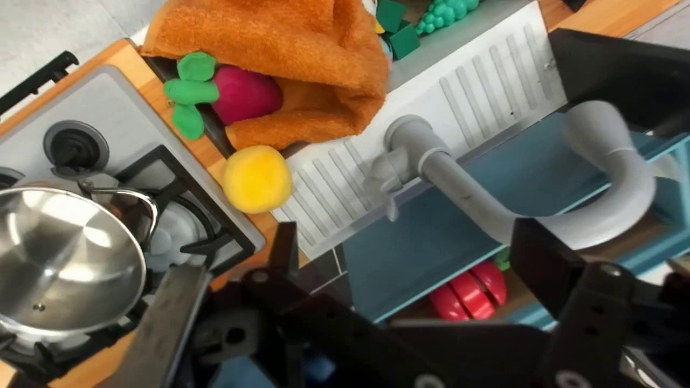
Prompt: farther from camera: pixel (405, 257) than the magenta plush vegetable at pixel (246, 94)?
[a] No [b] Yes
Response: a

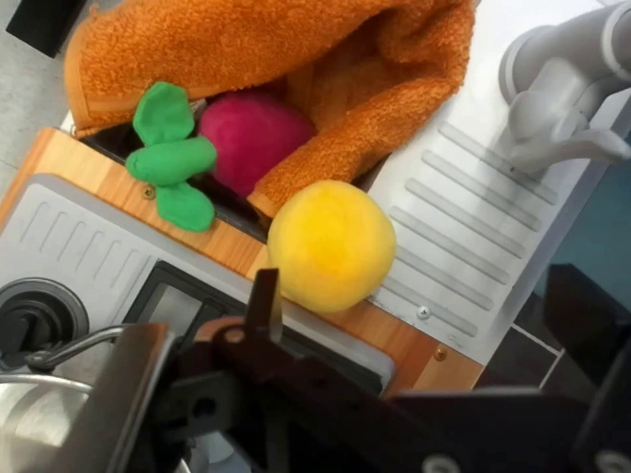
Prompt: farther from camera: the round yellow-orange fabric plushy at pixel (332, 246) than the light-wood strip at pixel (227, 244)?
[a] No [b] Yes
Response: a

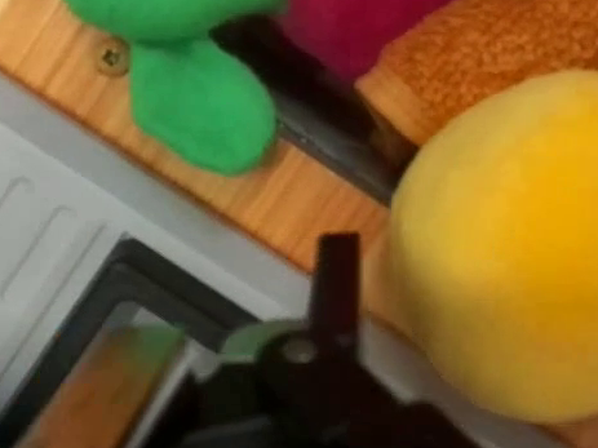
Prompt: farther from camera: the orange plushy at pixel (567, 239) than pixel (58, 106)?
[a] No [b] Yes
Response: a

